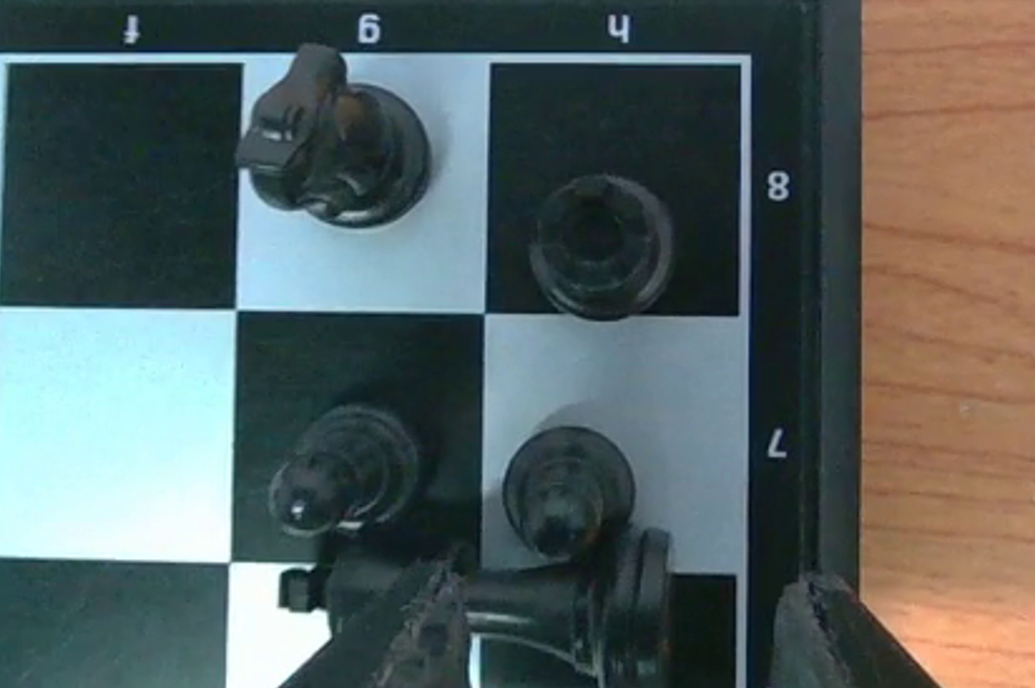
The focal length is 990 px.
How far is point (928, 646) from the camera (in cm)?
13.5
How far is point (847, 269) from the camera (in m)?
0.122
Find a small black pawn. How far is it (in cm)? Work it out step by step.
Position in the image: (604, 232)
Endpoints: (602, 174), (602, 320)
Size in the image = 320 - 174 = 146 px
Actual size ≈ 1.7 cm
Depth = focal length · actual size / size in the image = 990 · 1.7 / 146 = 11.5 cm
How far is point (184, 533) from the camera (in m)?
0.122
